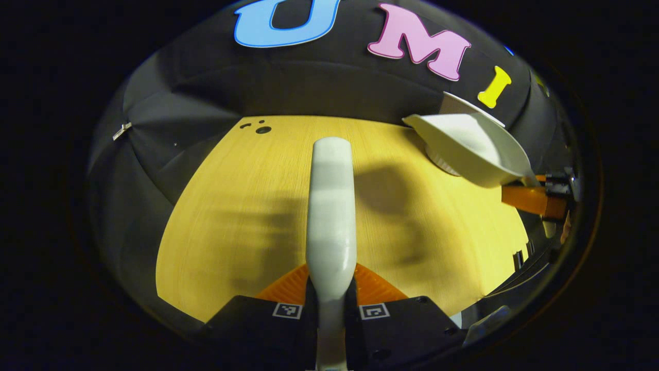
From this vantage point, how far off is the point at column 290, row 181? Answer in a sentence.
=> From the lens, the point at column 290, row 181 is about 35.0 cm away.
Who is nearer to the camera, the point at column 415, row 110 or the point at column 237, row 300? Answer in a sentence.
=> Comparing the point at column 415, row 110 and the point at column 237, row 300, the smaller distance from the camera belongs to the point at column 237, row 300.
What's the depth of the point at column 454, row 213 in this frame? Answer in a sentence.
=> The point at column 454, row 213 lies at roughly 31.4 cm from the camera.
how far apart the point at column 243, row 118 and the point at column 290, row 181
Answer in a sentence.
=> The vector from the point at column 243, row 118 to the point at column 290, row 181 has a length of 49.6 cm.
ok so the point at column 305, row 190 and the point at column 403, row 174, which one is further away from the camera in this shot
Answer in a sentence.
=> Looking at the point at column 305, row 190 and the point at column 403, row 174, the one further back is the point at column 403, row 174.
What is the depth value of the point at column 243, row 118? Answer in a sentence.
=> The z-distance from the camera to the point at column 243, row 118 is 58.7 cm.
